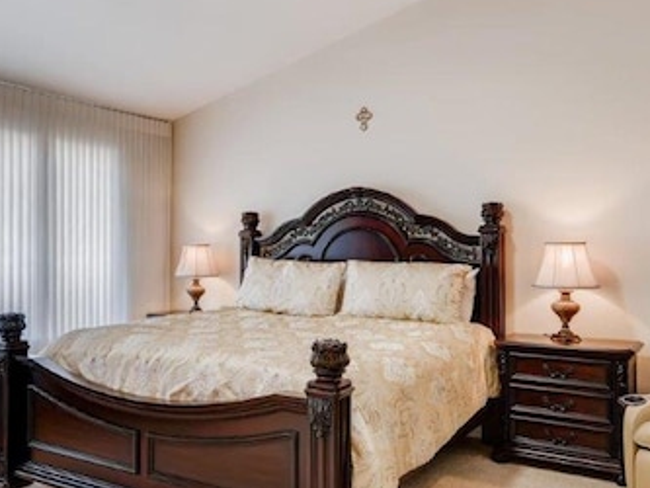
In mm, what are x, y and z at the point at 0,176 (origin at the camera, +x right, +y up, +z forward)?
(-2196, 455, 4222)

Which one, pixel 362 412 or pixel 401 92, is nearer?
pixel 362 412

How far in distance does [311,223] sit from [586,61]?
211 centimetres

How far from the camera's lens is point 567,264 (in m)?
3.81

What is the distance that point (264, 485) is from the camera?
244 centimetres

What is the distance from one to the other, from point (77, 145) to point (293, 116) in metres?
1.68

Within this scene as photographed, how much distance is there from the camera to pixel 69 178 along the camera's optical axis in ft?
15.5

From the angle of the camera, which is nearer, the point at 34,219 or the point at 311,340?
the point at 311,340

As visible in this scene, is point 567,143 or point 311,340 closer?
point 311,340

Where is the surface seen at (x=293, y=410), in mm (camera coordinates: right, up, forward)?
(-120, -617, 2356)

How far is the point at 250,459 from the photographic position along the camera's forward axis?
2.48 meters

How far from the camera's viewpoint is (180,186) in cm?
569

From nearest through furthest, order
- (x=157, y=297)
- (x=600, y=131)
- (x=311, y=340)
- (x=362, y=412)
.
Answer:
1. (x=362, y=412)
2. (x=311, y=340)
3. (x=600, y=131)
4. (x=157, y=297)

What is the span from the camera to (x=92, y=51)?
13.6ft

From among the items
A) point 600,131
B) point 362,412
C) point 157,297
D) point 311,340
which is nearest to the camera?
point 362,412

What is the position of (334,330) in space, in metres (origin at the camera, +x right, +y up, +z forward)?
(0.05, -0.49, 3.61)

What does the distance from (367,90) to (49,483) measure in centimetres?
333

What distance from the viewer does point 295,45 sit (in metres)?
4.85

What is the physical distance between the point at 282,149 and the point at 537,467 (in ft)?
9.62

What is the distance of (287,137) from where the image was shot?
513cm

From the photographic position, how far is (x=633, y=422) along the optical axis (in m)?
3.11

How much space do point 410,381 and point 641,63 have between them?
2494 mm

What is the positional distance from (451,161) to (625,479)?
7.19 feet
